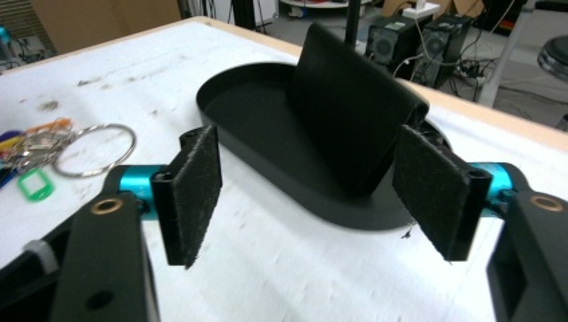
what is distance of point (448, 301) to the camera
Answer in meters. Leave out the unit.

0.189

How far is point (359, 133) from me, looking through this camera, in meters? Leave out the unit.

0.248

Which of point (77, 144) or point (381, 142) is the shorter distance from the camera?

point (381, 142)

